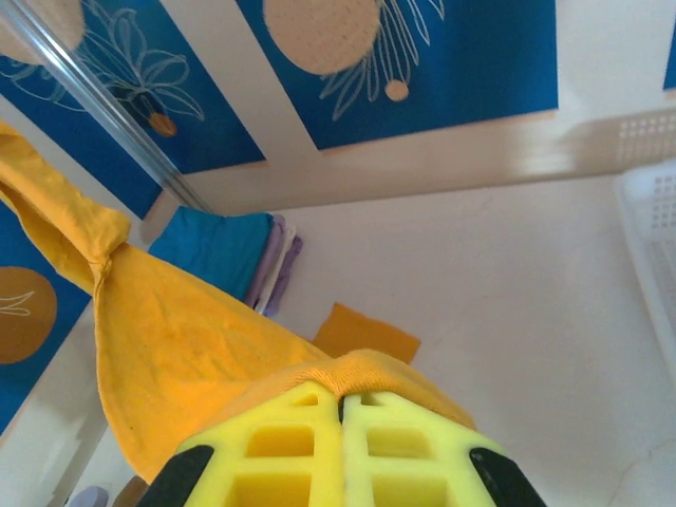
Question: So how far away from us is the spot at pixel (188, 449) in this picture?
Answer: 62 mm

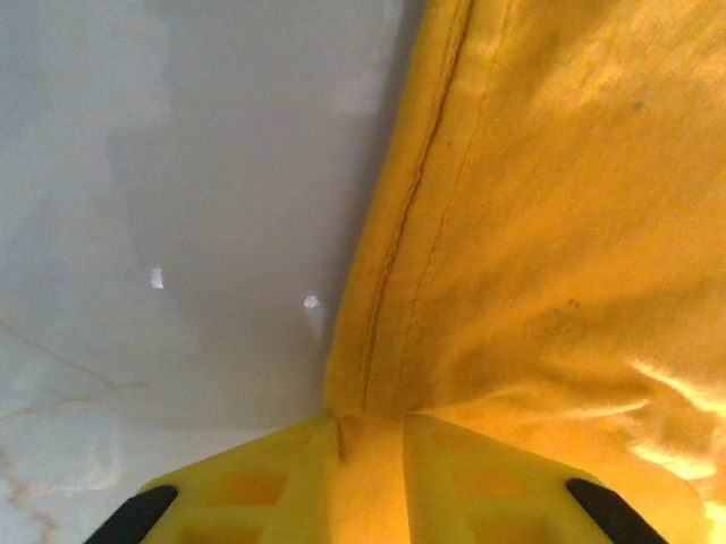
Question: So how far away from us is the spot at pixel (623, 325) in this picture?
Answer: 92 mm

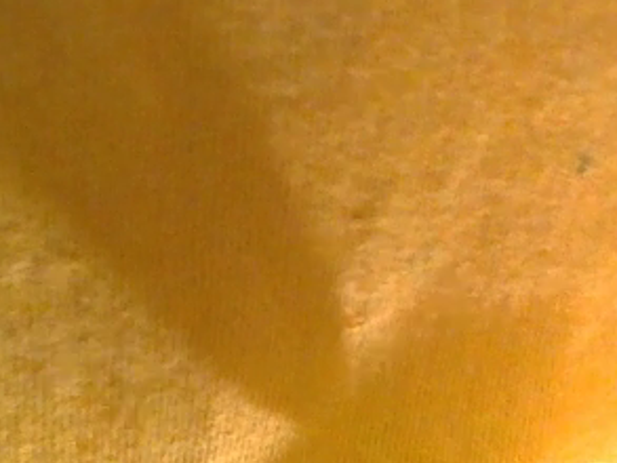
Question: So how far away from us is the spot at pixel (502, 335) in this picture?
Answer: 88 mm

